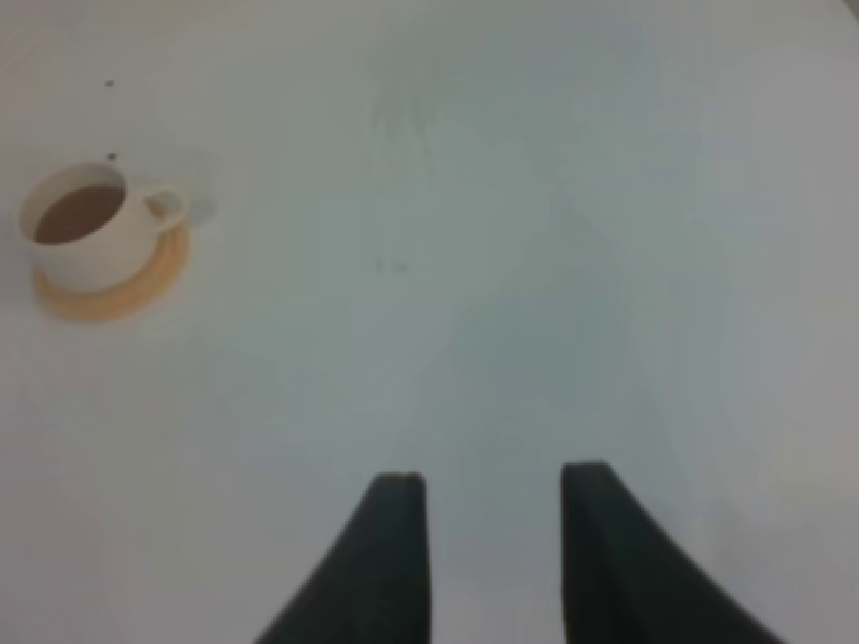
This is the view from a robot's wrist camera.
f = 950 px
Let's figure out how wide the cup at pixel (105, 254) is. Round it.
6 centimeters
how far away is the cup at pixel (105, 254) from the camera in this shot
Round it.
45 centimeters
